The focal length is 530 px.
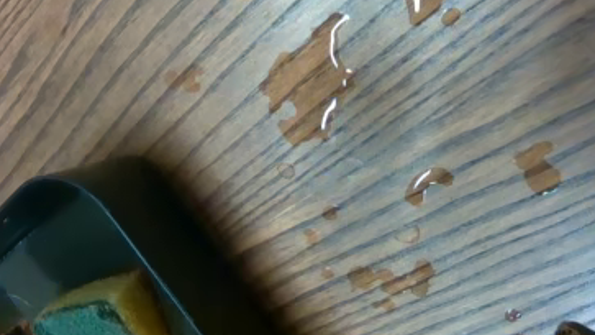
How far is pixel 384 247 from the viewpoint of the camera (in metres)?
0.195

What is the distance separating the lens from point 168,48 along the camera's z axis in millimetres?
196

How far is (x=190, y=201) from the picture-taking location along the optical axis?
0.710 feet

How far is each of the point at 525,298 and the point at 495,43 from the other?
0.288 ft

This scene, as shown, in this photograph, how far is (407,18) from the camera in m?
0.166

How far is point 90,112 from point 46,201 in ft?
0.131

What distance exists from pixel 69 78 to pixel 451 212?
158mm

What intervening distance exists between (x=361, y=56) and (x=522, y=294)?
98 mm

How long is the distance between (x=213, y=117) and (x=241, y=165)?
21mm

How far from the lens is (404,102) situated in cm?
17.5

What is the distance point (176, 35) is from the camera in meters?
0.193

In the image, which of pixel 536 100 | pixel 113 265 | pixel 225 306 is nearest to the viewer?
pixel 536 100

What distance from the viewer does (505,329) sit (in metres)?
0.191

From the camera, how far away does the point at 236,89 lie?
0.193m

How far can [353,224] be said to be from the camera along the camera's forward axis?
7.73 inches

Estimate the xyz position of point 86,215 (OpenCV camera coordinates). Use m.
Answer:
(-0.092, 0.021, 0.230)

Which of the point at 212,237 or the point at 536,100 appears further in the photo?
the point at 212,237

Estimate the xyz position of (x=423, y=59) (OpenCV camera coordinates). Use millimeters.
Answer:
(40, -34, 168)

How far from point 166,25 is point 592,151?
149 millimetres

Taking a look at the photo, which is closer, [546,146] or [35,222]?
[546,146]

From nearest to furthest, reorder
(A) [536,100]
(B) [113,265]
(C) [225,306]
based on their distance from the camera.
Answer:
(A) [536,100], (C) [225,306], (B) [113,265]

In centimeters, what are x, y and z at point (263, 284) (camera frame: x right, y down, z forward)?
(-1.4, 4.8, 21.9)

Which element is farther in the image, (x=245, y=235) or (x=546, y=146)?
(x=245, y=235)
